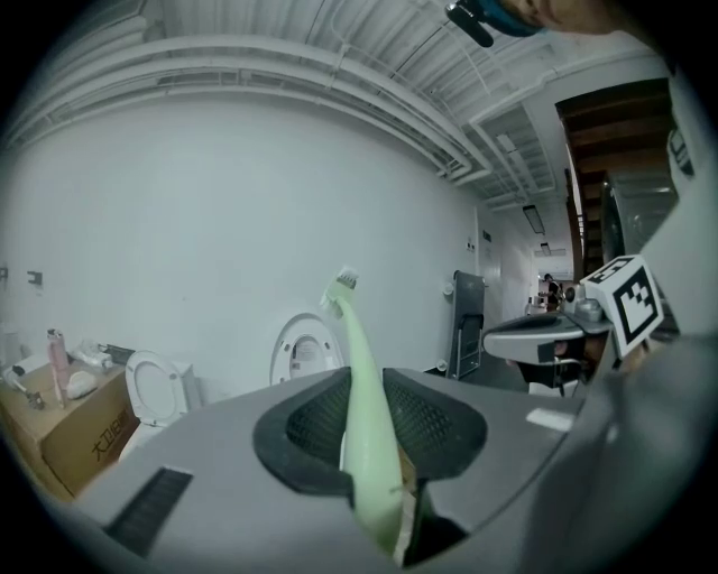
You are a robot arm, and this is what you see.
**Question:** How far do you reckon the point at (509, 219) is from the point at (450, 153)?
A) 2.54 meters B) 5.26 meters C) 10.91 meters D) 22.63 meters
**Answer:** A

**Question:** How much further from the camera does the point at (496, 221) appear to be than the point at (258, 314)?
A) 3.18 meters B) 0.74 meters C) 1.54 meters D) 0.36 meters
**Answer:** C

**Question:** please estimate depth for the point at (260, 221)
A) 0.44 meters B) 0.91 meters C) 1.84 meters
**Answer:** B

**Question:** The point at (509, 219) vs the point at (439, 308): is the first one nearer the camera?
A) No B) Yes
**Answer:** A

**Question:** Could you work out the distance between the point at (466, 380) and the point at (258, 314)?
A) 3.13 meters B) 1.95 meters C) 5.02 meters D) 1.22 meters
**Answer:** B

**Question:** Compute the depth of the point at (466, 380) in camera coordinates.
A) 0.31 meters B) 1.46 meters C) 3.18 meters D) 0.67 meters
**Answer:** B

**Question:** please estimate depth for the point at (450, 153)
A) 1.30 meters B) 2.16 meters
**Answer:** A

